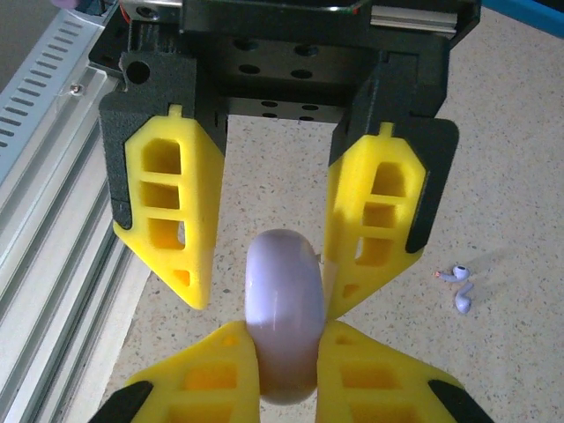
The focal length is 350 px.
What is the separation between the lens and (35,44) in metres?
0.32

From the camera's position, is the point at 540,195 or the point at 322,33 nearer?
the point at 322,33

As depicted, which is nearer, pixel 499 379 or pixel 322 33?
pixel 322 33

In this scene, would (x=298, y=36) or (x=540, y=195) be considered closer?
(x=298, y=36)

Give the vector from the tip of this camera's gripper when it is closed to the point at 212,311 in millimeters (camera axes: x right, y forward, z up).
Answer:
(-58, 182, -42)

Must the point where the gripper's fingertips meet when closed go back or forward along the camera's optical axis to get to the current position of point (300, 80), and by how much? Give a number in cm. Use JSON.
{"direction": "forward", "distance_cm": 1.9}

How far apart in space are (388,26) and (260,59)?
3.6cm

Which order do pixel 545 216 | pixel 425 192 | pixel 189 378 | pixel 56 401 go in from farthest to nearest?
pixel 545 216 → pixel 56 401 → pixel 425 192 → pixel 189 378

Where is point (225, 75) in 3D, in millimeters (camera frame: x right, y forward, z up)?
(-19, 111, 45)

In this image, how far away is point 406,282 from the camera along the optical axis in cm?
32.4

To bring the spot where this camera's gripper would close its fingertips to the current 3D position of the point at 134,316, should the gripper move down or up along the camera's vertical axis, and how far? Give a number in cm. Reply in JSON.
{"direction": "down", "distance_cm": 4.3}

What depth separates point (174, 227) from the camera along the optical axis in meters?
0.11

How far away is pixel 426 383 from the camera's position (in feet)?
0.20

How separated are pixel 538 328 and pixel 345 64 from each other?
1.223 ft

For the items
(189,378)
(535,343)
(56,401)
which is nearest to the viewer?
(189,378)

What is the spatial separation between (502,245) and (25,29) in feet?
1.73

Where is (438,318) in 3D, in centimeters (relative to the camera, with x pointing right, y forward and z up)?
(14.4, 31.9, -9.6)

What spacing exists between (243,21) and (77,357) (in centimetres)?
25.8

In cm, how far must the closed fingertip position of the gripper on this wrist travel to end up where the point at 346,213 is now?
4.0

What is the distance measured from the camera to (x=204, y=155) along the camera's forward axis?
0.10 metres

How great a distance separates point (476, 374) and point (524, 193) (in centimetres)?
22.1

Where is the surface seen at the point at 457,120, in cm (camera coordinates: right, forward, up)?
(21.2, 41.6, 11.5)

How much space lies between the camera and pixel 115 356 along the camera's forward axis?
24.9 cm

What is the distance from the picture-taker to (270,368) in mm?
80

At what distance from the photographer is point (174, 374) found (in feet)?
0.21

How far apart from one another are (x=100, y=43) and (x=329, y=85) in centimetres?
30.8

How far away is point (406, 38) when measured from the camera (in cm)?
8.9
